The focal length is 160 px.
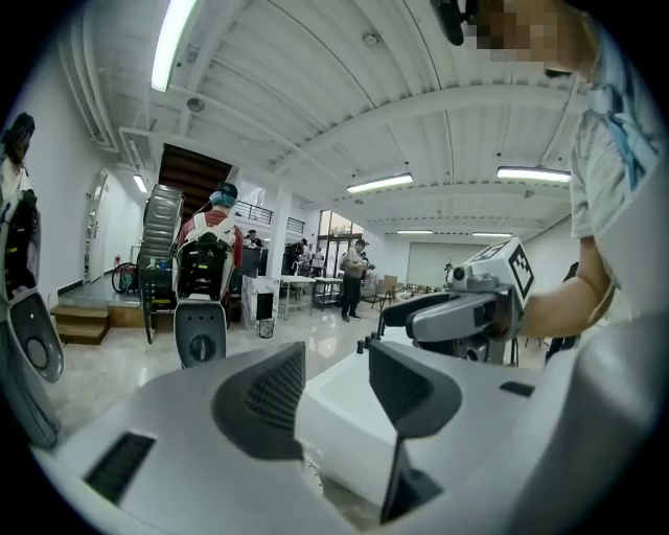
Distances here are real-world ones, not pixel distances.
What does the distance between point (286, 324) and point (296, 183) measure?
284.3cm

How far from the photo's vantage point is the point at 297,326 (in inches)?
103.16

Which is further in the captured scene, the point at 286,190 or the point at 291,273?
the point at 291,273

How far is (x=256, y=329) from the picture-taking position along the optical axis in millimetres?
2156

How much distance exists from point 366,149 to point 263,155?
174.3 centimetres

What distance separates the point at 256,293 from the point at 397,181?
2.75 metres

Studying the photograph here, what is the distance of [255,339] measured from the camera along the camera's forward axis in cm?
193.5

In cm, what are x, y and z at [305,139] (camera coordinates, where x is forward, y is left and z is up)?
(191.5, 42.3, 186.0)

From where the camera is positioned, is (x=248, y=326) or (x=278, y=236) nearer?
(x=248, y=326)

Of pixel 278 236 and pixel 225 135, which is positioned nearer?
pixel 225 135

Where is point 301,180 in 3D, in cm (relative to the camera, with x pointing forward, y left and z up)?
(313.2, 71.9, 187.5)

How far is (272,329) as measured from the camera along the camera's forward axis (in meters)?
2.11

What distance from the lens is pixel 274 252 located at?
282.8 cm

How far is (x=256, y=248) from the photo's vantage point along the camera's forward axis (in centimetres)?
286.2

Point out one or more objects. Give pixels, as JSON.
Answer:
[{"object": "tub", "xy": [340, 413]}]

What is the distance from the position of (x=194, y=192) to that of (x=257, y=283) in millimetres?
2464

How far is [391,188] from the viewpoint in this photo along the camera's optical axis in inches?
120.11

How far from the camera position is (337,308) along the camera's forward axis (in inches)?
161.85
